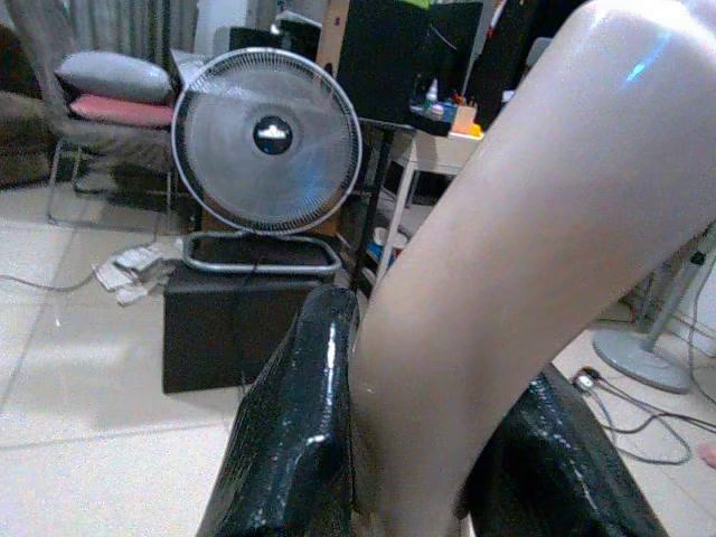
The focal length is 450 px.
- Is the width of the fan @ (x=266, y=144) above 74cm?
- No
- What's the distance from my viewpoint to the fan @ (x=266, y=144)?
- Maybe 98.2cm.
